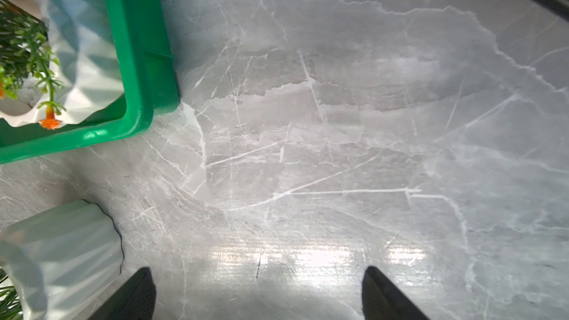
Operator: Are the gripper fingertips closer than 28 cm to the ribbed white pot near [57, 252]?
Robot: yes
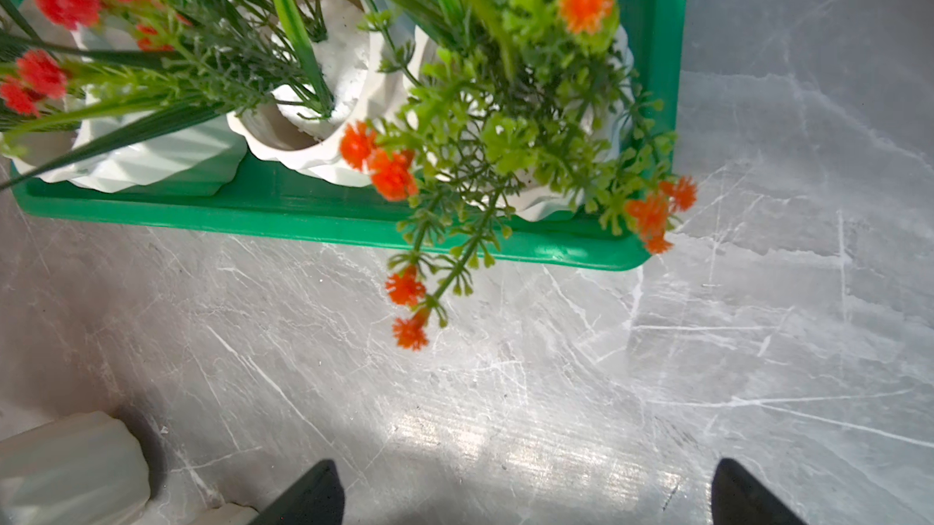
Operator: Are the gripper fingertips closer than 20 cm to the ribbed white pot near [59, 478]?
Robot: no
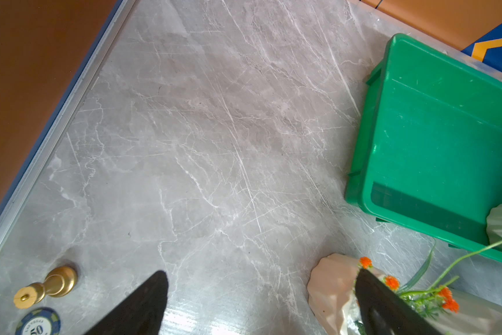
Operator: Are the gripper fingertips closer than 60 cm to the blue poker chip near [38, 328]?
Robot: yes
